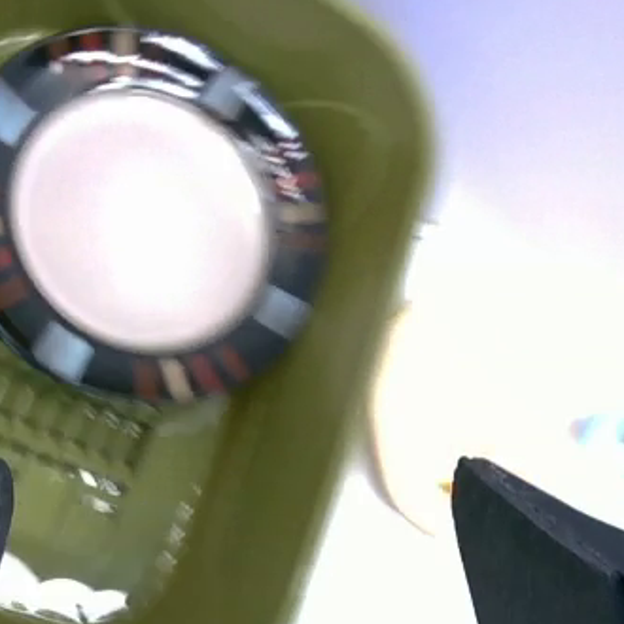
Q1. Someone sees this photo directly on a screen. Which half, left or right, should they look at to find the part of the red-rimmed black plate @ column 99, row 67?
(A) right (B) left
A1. B

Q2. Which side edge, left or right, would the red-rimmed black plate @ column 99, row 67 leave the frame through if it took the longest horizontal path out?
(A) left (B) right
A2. B

